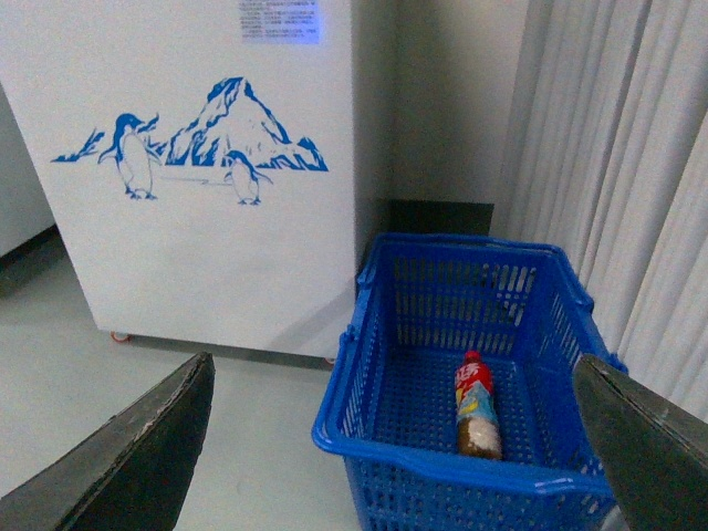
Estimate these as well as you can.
Measured at the fingertips, my distance to the blue basket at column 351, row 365 is 0.437 meters.
